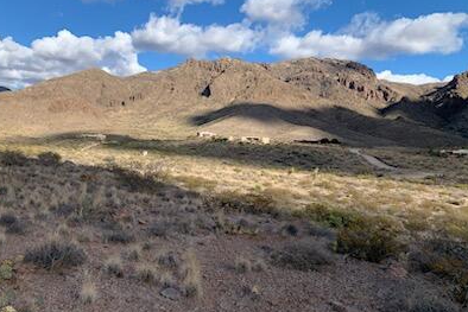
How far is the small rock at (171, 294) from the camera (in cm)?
683.2
